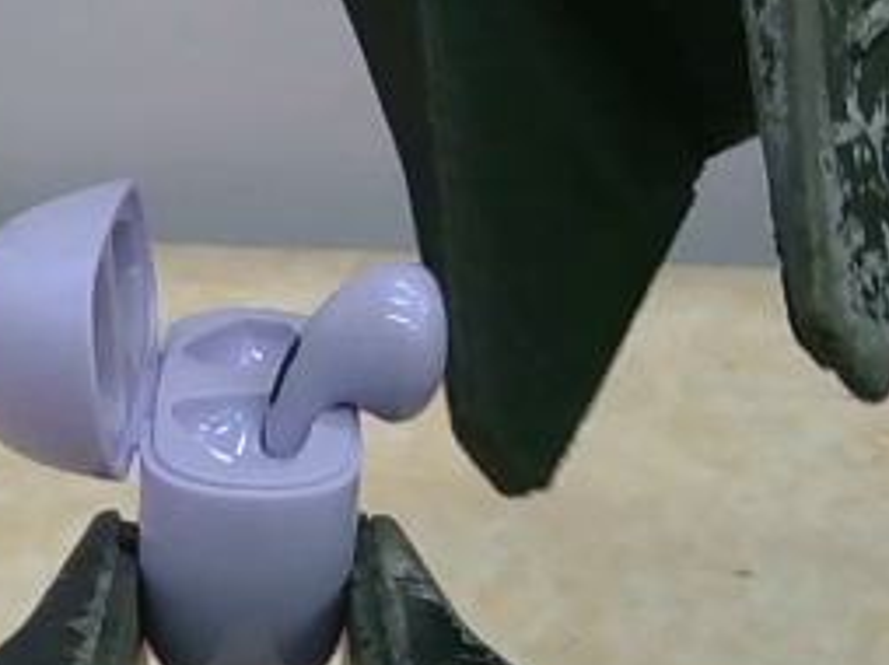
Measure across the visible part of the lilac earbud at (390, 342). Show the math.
Actual span ~ 1.5 cm
Opposite edges: (286, 373), (447, 326)
Span in pixels = sqrt((447 - 286)**2 + (373 - 326)**2) = 168 px
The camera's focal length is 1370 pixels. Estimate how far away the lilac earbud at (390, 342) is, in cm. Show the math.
Distance = focal length * actual span / span in pixels = 1370 * 1.5 / 168 = 12.2 cm
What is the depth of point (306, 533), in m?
0.119
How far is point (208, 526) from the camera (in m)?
0.118
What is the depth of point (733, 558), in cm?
52.2
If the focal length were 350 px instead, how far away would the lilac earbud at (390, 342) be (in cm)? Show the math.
Distance = focal length * actual span / span in pixels = 350 * 1.5 / 168 = 3.1 cm
